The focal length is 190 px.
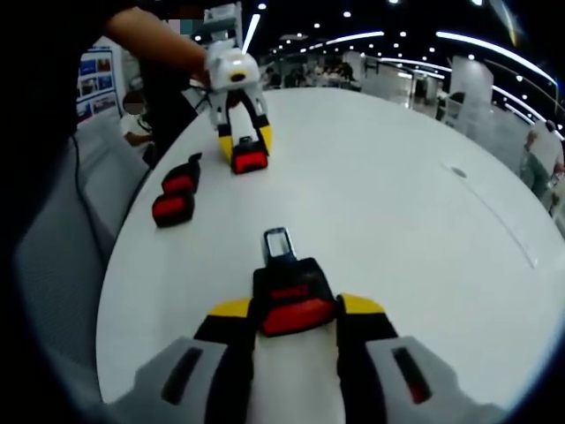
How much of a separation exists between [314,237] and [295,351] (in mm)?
102

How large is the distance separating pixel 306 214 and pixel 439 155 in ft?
1.250

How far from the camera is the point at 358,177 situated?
0.244 metres

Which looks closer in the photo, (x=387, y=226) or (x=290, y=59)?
(x=387, y=226)

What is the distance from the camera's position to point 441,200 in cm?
20.2

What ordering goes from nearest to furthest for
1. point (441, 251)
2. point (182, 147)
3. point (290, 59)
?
point (441, 251) → point (182, 147) → point (290, 59)

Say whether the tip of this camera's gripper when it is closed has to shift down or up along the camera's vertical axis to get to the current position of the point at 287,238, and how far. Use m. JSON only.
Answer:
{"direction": "up", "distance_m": 0.043}

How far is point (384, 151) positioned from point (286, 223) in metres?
0.259

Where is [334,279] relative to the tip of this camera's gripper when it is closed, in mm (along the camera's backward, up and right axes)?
(-14, 12, 32)

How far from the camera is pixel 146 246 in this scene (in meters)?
0.173

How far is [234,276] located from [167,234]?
0.109m

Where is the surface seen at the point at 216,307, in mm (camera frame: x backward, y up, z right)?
(-88, -50, -40)

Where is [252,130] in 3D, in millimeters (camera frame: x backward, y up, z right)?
(-427, 216, -91)

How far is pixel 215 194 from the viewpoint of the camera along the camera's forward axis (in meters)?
0.232

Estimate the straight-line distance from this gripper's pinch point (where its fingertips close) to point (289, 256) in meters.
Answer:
0.037

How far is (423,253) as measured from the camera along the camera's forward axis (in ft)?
0.482

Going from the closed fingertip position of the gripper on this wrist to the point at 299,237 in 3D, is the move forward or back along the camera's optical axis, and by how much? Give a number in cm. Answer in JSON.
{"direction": "forward", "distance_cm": 4.8}

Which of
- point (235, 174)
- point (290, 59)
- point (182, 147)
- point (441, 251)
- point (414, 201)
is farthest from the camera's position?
point (290, 59)

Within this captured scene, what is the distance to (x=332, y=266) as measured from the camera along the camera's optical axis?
14.9 centimetres

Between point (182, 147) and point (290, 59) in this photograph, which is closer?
point (182, 147)

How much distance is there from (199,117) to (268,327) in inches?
34.68

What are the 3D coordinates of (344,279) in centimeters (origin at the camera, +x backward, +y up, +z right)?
(-13.9, -5.0, 4.4)

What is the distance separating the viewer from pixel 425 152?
1.055ft

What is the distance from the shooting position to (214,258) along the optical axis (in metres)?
0.160

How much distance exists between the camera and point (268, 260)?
0.476ft

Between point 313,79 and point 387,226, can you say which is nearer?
point 387,226

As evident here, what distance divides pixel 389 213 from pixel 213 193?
0.223 metres
